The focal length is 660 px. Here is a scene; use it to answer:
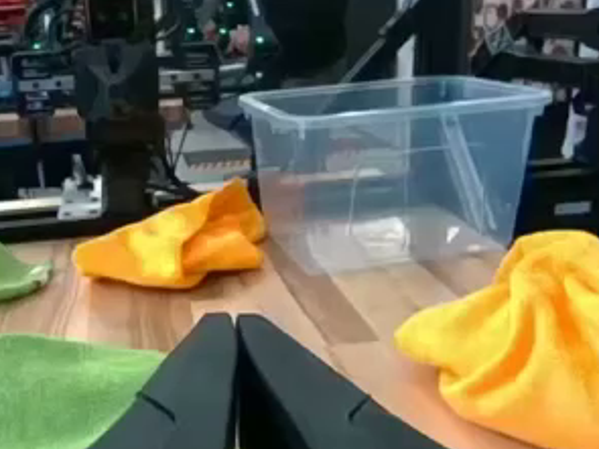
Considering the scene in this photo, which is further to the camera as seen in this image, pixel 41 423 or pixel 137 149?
pixel 137 149

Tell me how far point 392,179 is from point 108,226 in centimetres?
32.8

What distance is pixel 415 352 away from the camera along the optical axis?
443 millimetres

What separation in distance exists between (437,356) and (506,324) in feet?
0.153

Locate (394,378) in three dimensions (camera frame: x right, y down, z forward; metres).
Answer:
(0.061, 0.104, 0.458)

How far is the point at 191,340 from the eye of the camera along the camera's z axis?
0.299 ft

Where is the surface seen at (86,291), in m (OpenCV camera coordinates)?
(-0.198, 0.062, 0.586)

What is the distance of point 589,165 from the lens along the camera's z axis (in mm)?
869

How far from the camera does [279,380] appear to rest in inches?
3.14

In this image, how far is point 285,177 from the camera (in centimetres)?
60.2

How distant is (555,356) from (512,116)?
305 mm

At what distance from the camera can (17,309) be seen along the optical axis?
547mm

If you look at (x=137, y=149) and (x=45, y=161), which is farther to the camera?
(x=45, y=161)

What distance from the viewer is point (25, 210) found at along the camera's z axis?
2.515 ft

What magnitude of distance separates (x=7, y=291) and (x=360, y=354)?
1.040 ft

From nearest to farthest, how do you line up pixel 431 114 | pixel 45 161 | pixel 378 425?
1. pixel 378 425
2. pixel 431 114
3. pixel 45 161

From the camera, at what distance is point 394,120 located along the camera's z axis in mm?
584

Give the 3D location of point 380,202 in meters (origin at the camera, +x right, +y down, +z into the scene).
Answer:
(0.070, -0.020, 0.620)

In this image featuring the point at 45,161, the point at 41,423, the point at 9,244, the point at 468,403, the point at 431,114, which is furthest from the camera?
the point at 45,161

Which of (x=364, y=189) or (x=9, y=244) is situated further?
(x=9, y=244)

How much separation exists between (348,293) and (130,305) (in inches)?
7.43

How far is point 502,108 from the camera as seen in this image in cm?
60.1

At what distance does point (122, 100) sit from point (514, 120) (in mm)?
345
